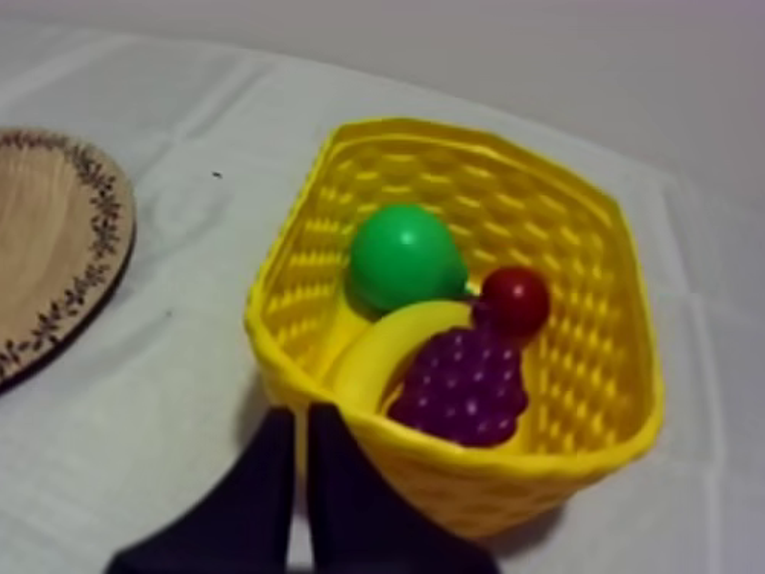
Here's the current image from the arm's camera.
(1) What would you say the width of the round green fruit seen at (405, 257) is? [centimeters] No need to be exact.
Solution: 7 centimeters
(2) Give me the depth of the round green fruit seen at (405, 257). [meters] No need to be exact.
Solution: 0.34 meters
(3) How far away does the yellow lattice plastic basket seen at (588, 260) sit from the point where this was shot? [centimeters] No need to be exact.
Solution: 34 centimeters
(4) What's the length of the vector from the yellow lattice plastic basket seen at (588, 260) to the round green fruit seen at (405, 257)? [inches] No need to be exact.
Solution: 5 inches
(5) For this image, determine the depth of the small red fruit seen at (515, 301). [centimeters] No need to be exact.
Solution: 35 centimeters
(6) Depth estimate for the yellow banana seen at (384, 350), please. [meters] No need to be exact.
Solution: 0.31 meters
